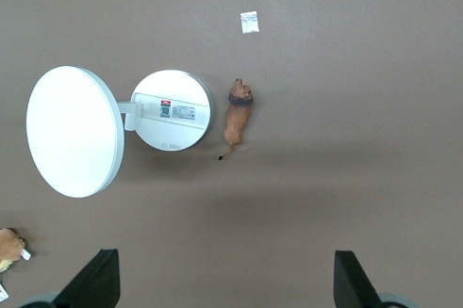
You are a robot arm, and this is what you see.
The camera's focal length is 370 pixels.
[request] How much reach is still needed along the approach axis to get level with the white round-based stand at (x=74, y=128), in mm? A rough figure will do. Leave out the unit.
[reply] 162
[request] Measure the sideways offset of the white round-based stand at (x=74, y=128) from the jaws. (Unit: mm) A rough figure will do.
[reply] left 146
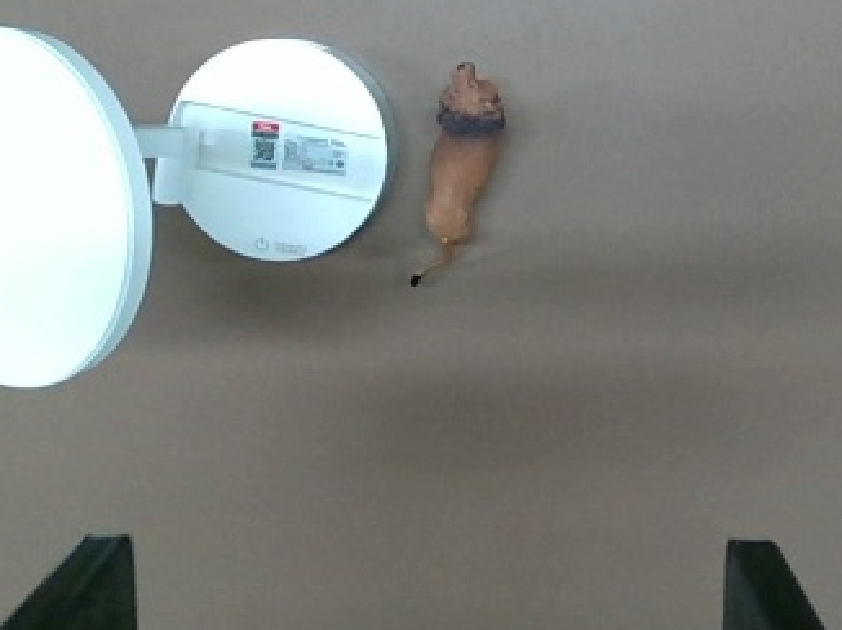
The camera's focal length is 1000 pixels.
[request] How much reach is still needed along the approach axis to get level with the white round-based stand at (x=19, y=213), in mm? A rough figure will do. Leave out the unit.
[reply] 161
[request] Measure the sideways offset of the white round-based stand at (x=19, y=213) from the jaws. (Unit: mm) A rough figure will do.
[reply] left 144
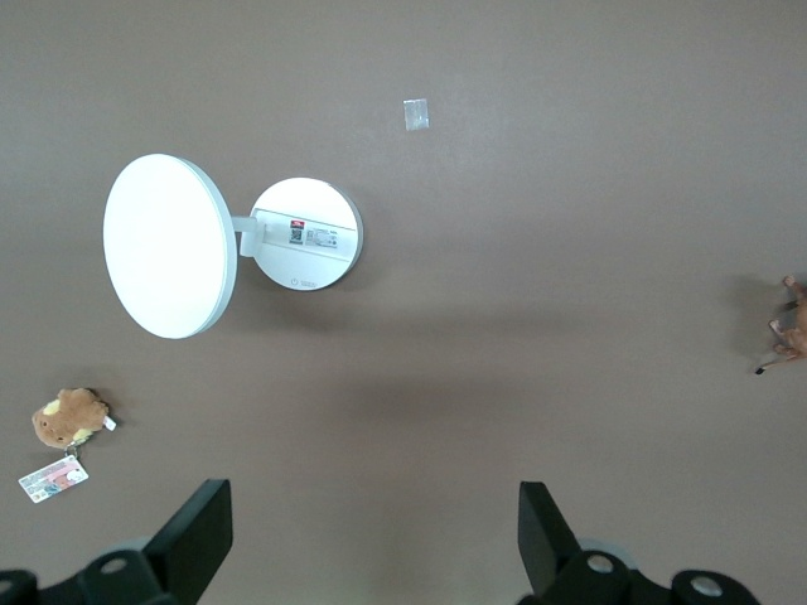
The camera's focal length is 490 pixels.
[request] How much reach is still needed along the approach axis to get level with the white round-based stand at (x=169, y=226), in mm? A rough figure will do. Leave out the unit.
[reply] 153
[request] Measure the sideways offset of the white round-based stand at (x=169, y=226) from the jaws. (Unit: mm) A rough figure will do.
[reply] left 140
